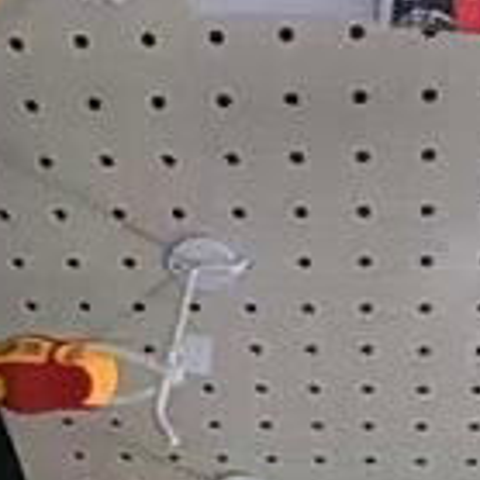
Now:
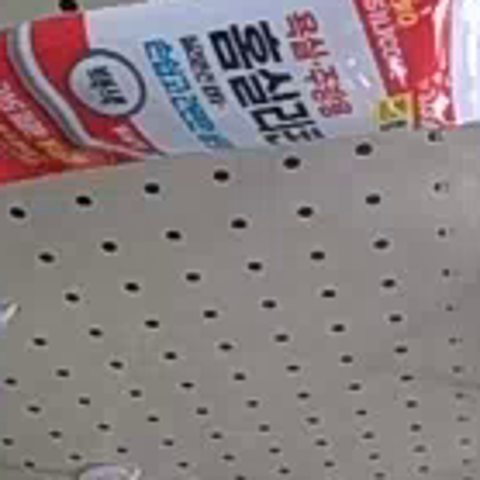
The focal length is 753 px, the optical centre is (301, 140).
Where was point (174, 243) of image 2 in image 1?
[425, 222]
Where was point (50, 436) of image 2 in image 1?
[208, 426]
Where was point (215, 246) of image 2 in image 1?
[460, 231]
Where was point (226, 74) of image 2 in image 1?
out of view
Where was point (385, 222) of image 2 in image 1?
out of view
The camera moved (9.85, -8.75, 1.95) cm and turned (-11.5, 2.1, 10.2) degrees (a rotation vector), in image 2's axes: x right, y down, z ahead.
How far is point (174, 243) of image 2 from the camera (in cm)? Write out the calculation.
Same point in image 1: (425, 222)
Lens distortion: small
Without the rotation = (425, 222) rotated by (11.5, -2.1, -10.2) degrees = (396, 50)
Disparity in x = 396 - 174 = 222 px
Pixels from centre = 396 - 301 = 95 px
Depth = (focal length × move right - pixels from centre × move ahead) / disparity = (753 × 9.85 - 95 × 1.95) / 222 = (7417.05 - 185.25) / 222 = 7231.8 / 222 = 32.6 cm
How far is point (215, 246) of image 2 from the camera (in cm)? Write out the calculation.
Same point in image 1: (460, 231)
Lens distortion: small
Without the rotation = (460, 231) rotated by (11.5, -2.1, -10.2) degrees = (431, 53)
Disparity in x = 431 - 215 = 216 px
Pixels from centre = 431 - 301 = 130 px
Depth = (focal length × move right - pixels from centre × move ahead) / disparity = (753 × 9.85 - 130 × 1.95) / 216 = (7417.05 - 253.5) / 216 = 7163.55 / 216 = 33.2 cm
